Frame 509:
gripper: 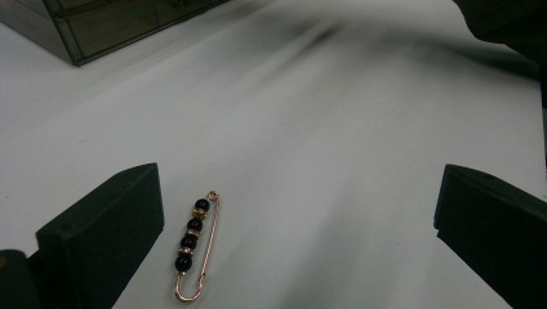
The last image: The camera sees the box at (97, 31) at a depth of 20.5 cm.
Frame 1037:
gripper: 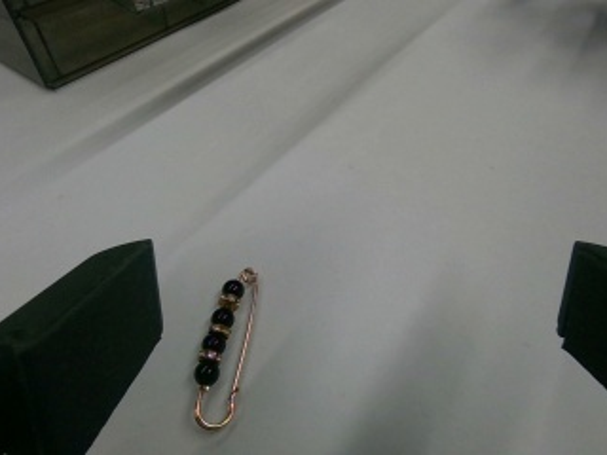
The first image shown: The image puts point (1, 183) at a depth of 14.4 cm.
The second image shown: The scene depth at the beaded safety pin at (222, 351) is 13.4 cm.
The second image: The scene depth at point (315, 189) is 18.5 cm.
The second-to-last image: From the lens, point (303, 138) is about 19.1 cm away.
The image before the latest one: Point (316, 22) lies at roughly 30.7 cm from the camera.
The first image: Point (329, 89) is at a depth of 23.1 cm.
